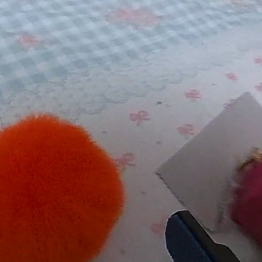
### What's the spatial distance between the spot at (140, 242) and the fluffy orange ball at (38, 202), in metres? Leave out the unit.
0.082

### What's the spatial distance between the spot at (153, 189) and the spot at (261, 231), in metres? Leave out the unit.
0.083

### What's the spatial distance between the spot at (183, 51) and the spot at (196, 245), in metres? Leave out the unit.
0.237

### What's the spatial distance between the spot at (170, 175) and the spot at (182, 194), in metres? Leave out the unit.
0.016

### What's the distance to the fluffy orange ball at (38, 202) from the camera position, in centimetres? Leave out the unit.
11.4

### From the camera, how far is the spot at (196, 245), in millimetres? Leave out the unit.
92

